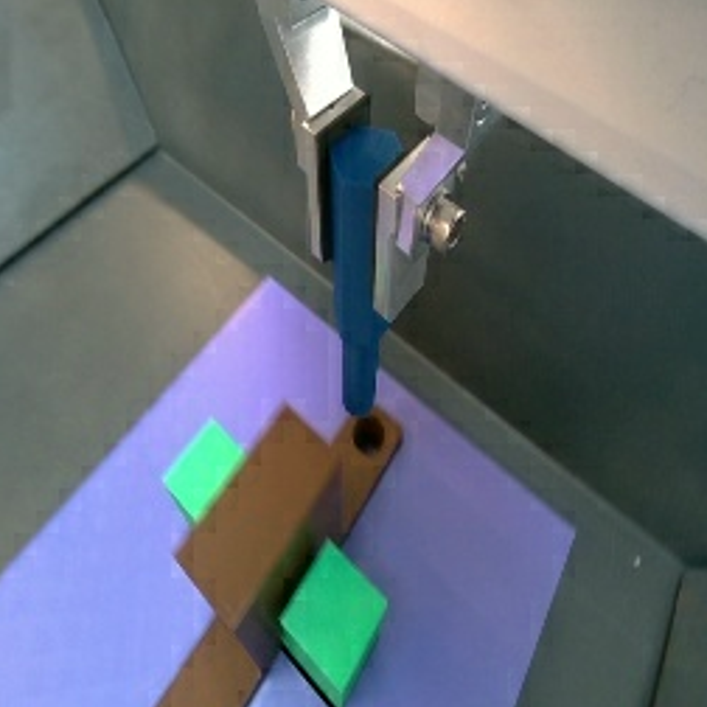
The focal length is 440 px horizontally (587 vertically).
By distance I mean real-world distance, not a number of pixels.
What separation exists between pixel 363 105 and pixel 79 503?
221 millimetres

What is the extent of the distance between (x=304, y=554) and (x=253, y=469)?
1.34 inches

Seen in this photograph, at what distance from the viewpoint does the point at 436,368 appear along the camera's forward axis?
1.153ft

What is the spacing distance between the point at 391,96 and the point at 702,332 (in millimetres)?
210

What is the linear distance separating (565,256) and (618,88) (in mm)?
224

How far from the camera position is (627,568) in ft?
0.947

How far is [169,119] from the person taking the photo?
1.433 ft

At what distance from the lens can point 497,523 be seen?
0.793 feet

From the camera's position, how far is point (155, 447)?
0.832ft

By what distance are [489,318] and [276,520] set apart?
0.208 metres

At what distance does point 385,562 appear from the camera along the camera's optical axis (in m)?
0.230

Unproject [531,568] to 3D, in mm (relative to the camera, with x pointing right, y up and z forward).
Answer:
(94, -85, 232)

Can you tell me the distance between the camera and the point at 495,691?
0.206m

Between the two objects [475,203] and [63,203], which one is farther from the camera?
[63,203]

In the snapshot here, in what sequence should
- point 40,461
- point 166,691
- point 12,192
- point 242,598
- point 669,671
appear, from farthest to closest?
point 12,192 → point 40,461 → point 669,671 → point 166,691 → point 242,598

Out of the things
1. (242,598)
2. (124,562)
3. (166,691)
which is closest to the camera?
(242,598)

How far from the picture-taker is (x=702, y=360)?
0.242 meters

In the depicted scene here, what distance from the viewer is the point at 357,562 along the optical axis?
9.05 inches

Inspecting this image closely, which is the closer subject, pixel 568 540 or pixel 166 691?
pixel 166 691

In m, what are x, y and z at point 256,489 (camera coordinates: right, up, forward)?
(-0.036, -0.038, 0.163)

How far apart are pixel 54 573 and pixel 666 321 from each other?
0.345m

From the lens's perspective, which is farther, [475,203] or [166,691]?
[475,203]

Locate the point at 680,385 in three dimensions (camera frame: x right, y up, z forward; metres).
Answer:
(0.188, -0.014, 0.254)
